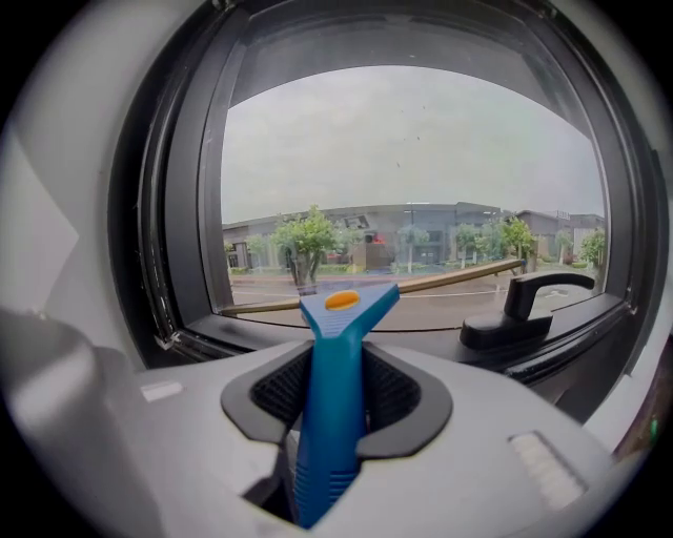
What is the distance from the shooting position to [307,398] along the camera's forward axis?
76 mm

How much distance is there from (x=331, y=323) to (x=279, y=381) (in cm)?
4.6

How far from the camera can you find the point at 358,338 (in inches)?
3.57

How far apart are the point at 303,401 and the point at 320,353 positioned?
0.034m

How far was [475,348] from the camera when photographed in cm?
10.6

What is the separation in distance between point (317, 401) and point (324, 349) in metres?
0.031

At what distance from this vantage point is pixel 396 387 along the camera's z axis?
0.061m

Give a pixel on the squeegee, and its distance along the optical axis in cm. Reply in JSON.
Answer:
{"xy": [333, 346], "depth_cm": 8.5}

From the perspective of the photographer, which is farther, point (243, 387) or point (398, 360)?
point (398, 360)

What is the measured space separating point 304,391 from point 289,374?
0.081ft

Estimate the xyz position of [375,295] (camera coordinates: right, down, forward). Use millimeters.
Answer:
(26, 21, 111)

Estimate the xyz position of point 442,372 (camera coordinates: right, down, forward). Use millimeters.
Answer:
(43, 45, 53)

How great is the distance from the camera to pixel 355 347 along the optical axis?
87 millimetres

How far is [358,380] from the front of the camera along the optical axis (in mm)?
80

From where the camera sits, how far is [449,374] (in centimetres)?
5.1

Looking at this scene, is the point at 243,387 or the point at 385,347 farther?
the point at 385,347

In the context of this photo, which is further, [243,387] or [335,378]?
[335,378]

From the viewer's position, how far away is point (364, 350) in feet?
0.283
